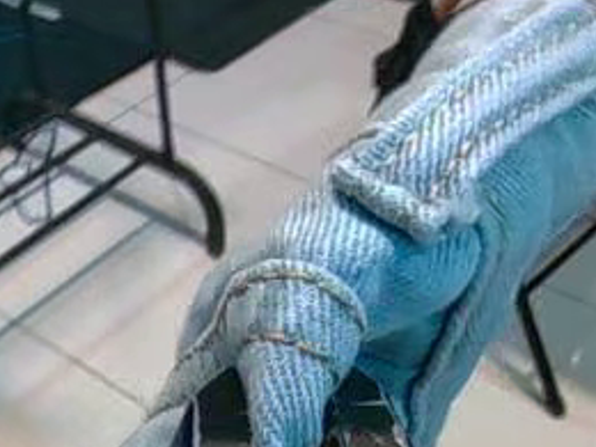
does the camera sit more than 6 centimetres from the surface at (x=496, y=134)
Yes
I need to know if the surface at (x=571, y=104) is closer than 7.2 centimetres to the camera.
No
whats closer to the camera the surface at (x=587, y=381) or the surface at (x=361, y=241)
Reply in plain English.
The surface at (x=587, y=381) and the surface at (x=361, y=241) differ in depth, and the closer of them is the surface at (x=361, y=241).
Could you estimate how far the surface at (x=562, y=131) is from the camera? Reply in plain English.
The surface at (x=562, y=131) appears at a camera distance of 13.9 centimetres.
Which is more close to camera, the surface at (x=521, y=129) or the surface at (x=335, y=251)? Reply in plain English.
Of the surface at (x=521, y=129) and the surface at (x=335, y=251), the lower depth value goes to the surface at (x=335, y=251).
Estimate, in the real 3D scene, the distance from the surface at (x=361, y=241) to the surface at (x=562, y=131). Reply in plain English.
Going straight from the surface at (x=361, y=241) to the surface at (x=562, y=131) covers 5.1 centimetres.
